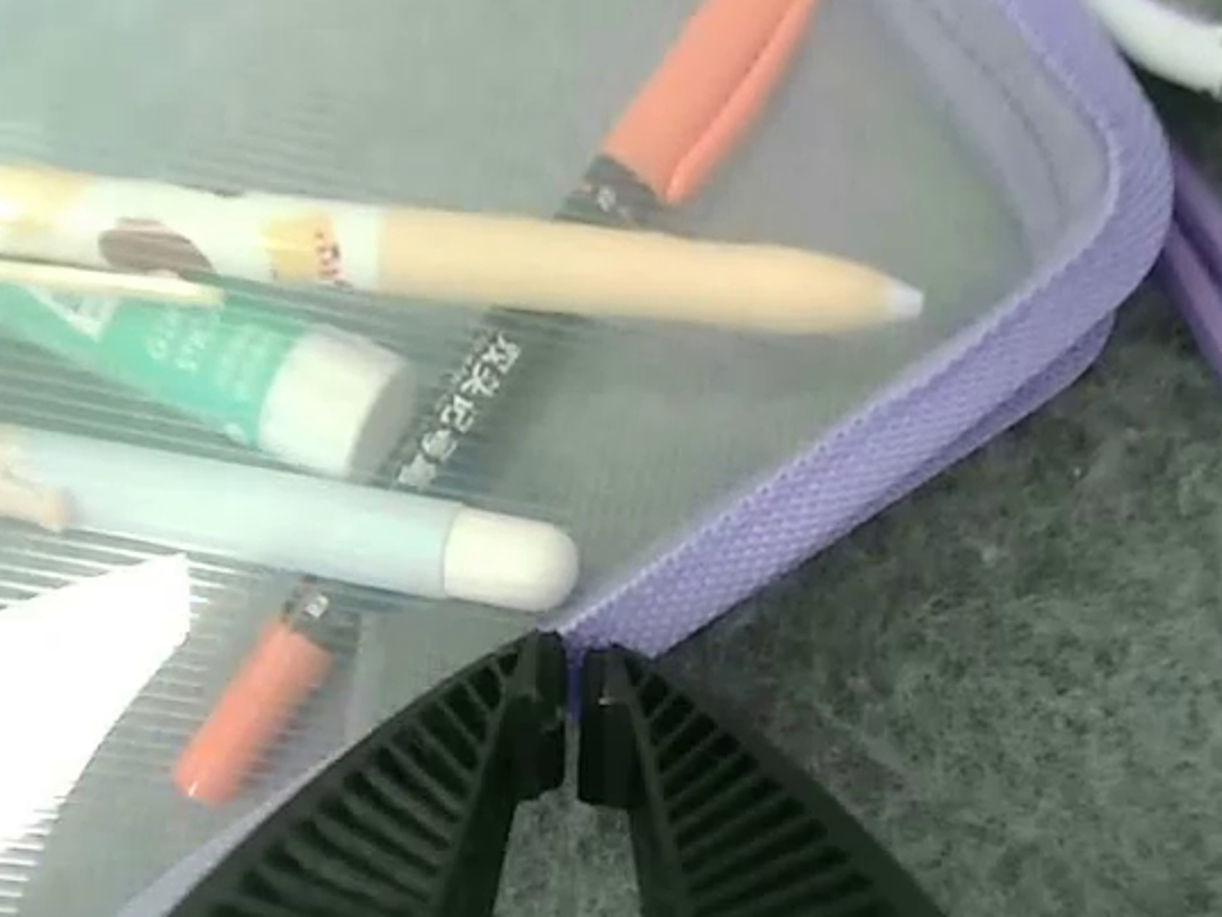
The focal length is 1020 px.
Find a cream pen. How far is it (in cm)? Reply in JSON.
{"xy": [580, 263], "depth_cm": 13.7}
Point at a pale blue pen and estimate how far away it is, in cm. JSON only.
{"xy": [263, 539], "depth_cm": 13.3}
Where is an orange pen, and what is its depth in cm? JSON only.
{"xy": [707, 85], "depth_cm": 14.2}
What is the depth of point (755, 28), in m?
0.14
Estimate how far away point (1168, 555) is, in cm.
13.9
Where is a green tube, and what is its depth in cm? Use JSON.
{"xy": [192, 368], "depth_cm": 13.4}
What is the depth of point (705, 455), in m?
0.14
